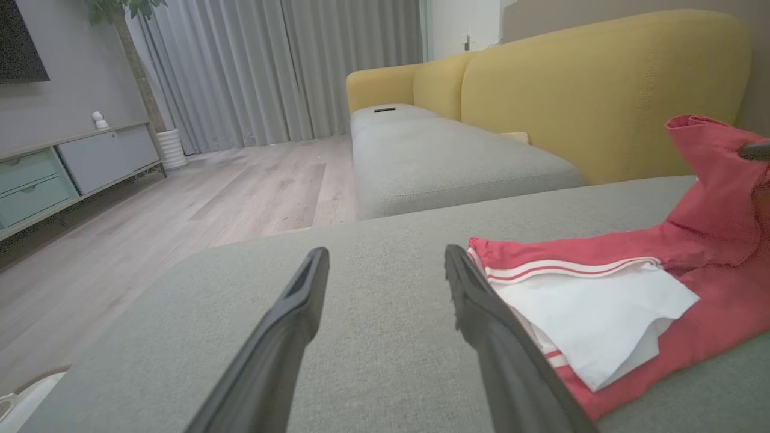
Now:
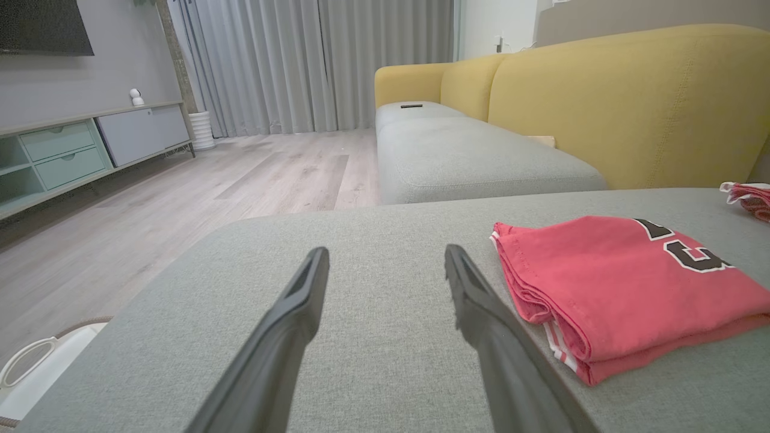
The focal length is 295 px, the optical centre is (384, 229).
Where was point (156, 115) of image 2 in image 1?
[121, 138]
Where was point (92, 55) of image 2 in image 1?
[47, 80]
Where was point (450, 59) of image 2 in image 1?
[420, 60]
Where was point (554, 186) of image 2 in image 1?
[531, 185]
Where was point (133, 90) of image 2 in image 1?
[96, 113]
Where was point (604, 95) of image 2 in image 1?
[573, 88]
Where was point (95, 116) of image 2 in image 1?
[55, 144]
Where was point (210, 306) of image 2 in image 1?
[161, 362]
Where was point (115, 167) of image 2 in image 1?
[81, 195]
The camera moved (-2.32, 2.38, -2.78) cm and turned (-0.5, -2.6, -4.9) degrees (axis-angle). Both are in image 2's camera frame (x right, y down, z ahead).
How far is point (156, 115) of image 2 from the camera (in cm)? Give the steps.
In image 1: (121, 138)
Lens distortion: too large to triangulate
Estimated depth: about 221.5 cm
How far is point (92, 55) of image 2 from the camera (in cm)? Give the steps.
In image 1: (47, 80)
Lens distortion: too large to triangulate
Estimated depth: about 196.2 cm
